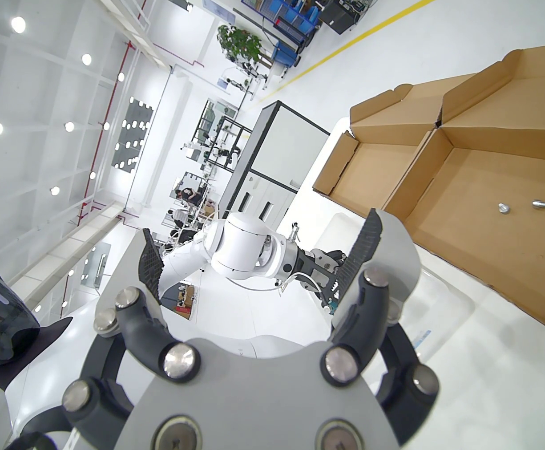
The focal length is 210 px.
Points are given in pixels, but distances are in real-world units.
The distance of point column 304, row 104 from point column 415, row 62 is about 7.3 ft.
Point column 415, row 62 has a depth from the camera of 5.3 ft.
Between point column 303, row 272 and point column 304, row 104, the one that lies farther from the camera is point column 304, row 104.
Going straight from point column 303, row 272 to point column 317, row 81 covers 13.2 ft.
